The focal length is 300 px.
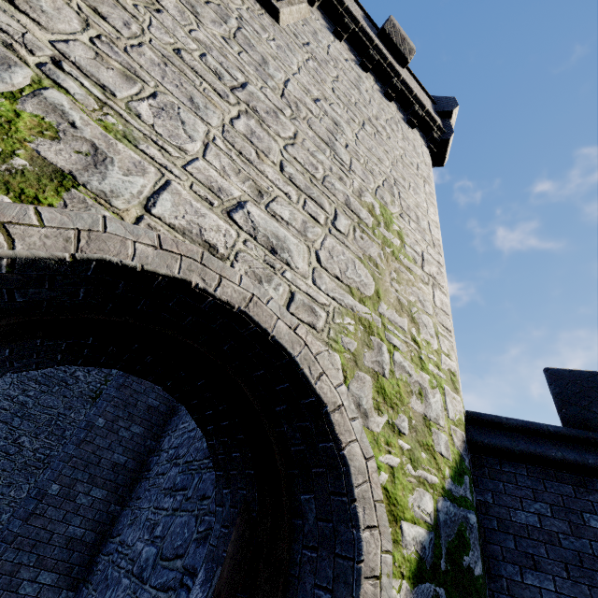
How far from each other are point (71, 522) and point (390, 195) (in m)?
9.47

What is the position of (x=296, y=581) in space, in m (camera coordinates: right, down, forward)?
(-0.02, 1.97, 2.08)

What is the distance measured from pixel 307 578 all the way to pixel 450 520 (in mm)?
1403

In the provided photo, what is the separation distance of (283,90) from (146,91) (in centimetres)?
240

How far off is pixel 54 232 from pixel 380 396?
264 cm

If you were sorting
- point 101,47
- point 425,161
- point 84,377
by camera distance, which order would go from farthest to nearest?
1. point 84,377
2. point 425,161
3. point 101,47

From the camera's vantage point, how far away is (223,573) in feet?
7.89

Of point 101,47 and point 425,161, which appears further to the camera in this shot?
point 425,161

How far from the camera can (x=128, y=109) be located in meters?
2.33

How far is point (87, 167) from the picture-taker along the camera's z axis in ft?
6.26

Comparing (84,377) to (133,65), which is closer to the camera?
(133,65)

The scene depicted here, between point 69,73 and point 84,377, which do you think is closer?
point 69,73

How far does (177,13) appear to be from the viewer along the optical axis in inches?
133

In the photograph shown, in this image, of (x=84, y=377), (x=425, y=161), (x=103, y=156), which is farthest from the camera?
(x=84, y=377)

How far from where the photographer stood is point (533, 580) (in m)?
2.79

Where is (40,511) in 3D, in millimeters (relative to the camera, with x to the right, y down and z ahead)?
(-5481, 4510, 6344)

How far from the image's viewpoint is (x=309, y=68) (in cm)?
540

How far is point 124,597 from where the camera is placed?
4.40 meters

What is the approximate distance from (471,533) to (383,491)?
121 cm

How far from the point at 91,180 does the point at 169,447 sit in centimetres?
686

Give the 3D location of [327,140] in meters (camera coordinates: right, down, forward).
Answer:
(0.43, -2.39, 4.51)

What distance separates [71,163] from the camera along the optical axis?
6.08ft

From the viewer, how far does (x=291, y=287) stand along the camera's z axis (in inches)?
103
